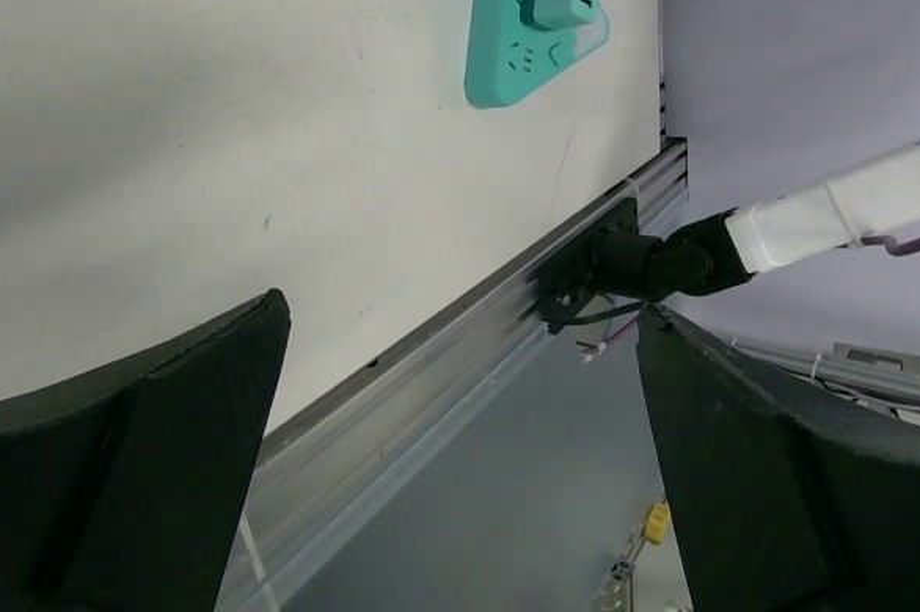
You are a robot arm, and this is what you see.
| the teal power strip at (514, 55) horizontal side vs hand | right |
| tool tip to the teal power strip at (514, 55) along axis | 27 centimeters |
